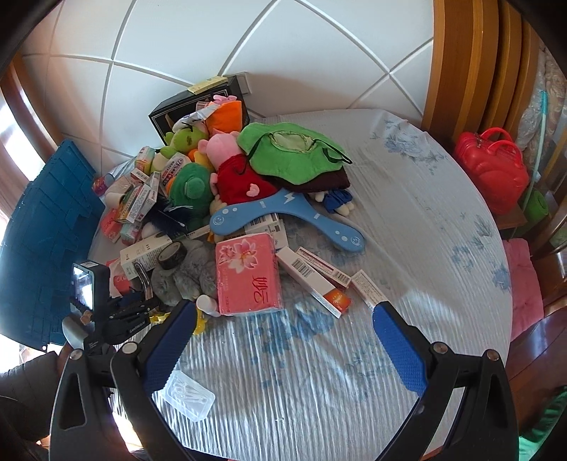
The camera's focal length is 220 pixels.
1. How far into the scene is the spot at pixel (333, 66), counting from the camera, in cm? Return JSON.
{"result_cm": 50.9}
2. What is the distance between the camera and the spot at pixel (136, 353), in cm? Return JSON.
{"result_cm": 6.4}
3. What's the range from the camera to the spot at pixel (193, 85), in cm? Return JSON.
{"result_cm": 54.2}
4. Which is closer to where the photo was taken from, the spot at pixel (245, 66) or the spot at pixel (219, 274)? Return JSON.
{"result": "spot at pixel (219, 274)"}
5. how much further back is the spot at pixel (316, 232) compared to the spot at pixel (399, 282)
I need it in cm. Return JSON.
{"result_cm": 7.5}
